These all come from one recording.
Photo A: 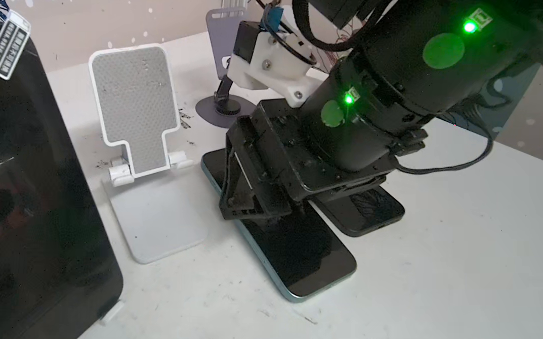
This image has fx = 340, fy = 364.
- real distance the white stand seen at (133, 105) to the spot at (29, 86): 0.121 m
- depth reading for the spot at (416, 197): 0.388 m
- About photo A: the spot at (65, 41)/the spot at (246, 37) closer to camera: the spot at (246, 37)
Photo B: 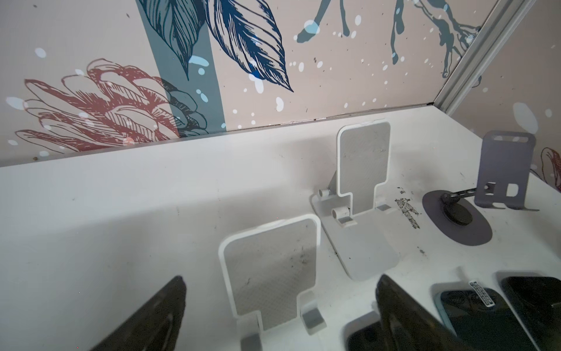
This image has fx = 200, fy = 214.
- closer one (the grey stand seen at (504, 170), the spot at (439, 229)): the grey stand seen at (504, 170)
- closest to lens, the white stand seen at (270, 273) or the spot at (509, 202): the white stand seen at (270, 273)
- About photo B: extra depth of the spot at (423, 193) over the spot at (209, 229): 0.063 m
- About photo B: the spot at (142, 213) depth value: 0.249 m
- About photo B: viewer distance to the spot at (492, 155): 0.222 m
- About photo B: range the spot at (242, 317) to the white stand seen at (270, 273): 0.039 m
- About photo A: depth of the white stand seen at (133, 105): 0.250 m
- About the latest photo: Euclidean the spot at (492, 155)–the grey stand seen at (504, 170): 0.022 m
